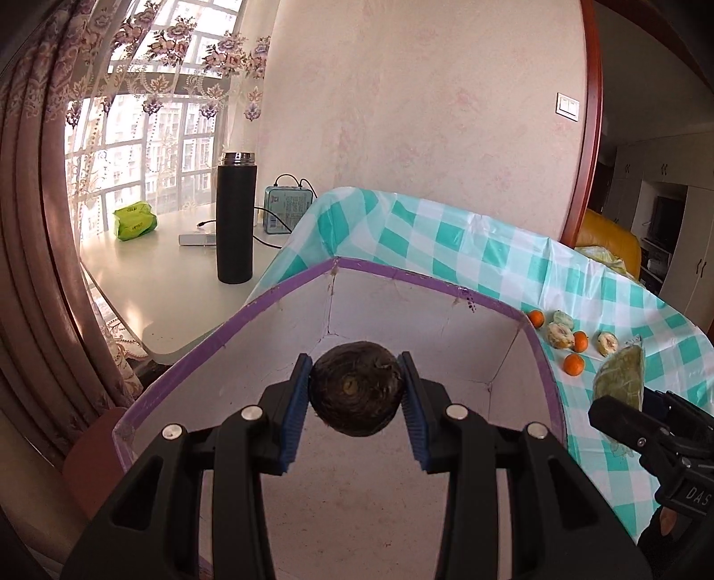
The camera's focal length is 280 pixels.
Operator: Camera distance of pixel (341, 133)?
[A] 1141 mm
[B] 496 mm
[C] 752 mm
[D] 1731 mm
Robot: [C] 752 mm
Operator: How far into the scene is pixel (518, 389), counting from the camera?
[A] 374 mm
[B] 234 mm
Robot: [B] 234 mm
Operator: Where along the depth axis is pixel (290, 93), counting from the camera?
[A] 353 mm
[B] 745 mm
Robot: [B] 745 mm
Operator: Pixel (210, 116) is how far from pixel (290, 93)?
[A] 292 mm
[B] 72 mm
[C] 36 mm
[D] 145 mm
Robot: [A] 292 mm
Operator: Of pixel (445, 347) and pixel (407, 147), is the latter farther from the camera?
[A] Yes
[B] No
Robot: [A] Yes
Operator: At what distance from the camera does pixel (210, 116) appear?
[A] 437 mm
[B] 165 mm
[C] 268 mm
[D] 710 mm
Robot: [D] 710 mm
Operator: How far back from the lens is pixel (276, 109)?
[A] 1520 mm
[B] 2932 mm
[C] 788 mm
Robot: [C] 788 mm
